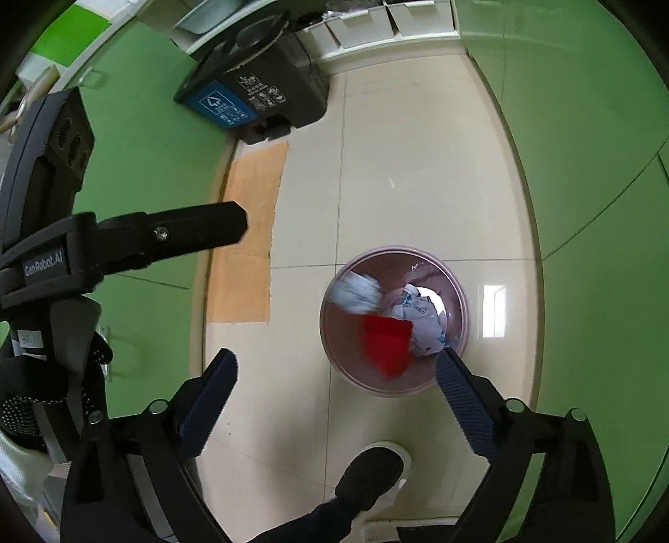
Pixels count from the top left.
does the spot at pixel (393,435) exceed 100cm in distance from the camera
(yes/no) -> No
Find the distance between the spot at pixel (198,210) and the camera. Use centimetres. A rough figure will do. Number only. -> 9
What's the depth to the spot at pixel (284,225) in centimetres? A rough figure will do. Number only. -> 70
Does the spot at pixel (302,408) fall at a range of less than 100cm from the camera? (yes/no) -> Yes
